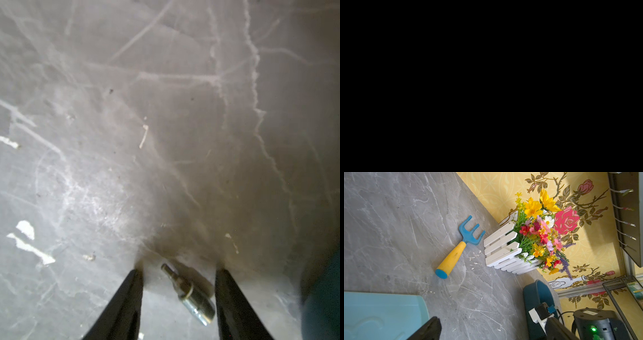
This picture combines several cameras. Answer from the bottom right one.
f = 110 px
* **gripper advance needed to reach the pale blue scoop near (374, 315) (mm):** 33
* **sideways move to the pale blue scoop near (374, 315) (mm; positive means right):** -148
